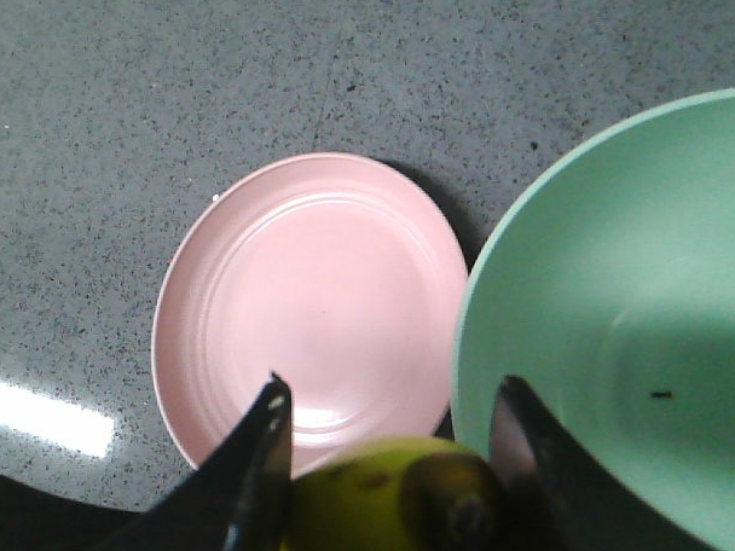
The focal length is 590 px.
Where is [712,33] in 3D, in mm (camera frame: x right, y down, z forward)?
(178, -125, 301)

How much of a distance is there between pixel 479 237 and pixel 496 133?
63 mm

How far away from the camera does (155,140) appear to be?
1.430 ft

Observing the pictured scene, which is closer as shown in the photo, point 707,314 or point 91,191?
point 707,314

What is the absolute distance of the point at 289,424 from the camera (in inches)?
3.95

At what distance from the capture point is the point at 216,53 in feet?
1.43

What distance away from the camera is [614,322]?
0.27m

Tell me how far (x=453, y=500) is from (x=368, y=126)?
1.037 feet

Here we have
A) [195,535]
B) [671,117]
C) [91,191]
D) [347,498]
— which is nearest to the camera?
[195,535]

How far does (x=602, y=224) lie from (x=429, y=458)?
7.29 inches

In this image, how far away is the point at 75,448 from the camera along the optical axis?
386 mm

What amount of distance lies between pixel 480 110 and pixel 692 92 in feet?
0.35

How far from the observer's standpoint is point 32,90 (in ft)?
1.67

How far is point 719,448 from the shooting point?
24.8cm

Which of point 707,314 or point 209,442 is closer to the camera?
point 707,314

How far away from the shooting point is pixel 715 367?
0.26 m

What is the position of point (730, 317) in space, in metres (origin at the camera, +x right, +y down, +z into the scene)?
(0.157, 0.018, 0.256)

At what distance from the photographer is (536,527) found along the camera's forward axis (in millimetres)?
69

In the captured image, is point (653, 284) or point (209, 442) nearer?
point (653, 284)

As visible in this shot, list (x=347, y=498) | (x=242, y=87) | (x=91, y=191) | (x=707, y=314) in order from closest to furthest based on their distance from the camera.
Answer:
(x=347, y=498)
(x=707, y=314)
(x=242, y=87)
(x=91, y=191)

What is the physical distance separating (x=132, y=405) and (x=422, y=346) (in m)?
0.20

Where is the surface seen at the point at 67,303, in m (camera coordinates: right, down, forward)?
(-0.211, 0.020, 0.424)

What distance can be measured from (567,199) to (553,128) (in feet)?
0.35
